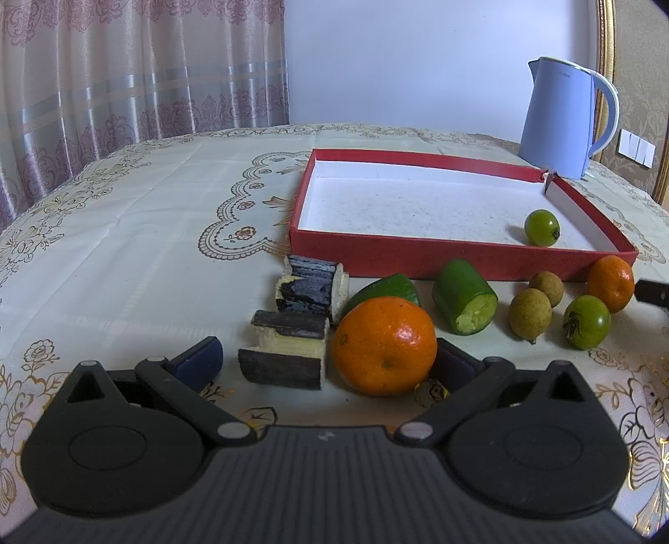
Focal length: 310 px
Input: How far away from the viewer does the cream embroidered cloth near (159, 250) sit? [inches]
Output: About 9.0 in.
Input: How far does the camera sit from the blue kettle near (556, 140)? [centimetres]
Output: About 42.4 cm.
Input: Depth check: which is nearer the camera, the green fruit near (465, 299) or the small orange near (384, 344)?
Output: The small orange.
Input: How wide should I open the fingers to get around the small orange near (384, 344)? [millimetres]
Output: About 43 mm.
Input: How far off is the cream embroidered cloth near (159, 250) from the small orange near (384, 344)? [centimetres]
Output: About 20.1 cm.
